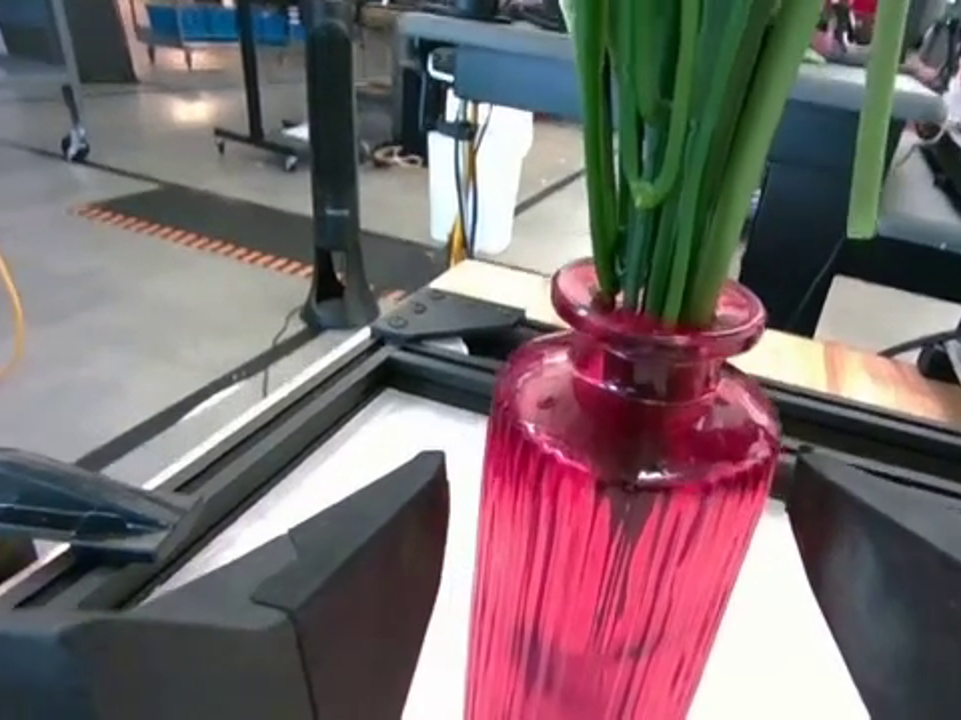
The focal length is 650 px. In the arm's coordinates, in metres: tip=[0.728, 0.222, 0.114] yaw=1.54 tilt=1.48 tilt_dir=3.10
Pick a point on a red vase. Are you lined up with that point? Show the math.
Red vase: at (623, 509)
Going straight down, the gripper lands at: (624, 479)
Error right in the picture ~ -0.003 m
Error up in the picture ~ -0.016 m
Picture right, in the arm's axes = (cos(yaw), sin(yaw)) = (cos(1.54), sin(1.54)) = (0.031, 1.000)
Picture up, in the arm's axes = (-sin(yaw), cos(yaw)) = (-1.000, 0.031)
Move = error right * picture right + error up * picture up = -0.003 * (0.031, 1.000) + (-0.016) * (-1.000, 0.031) = (0.016, -0.003) m
Goal = tip + move = (0.728, 0.222) + (0.016, -0.003) = (0.744, 0.219) m
Length of the move = sqrt(0.016**2 + (-0.003)**2) = 0.016 m
Lined up (within 0.02 m)? 0.016 < 0.02, so yes
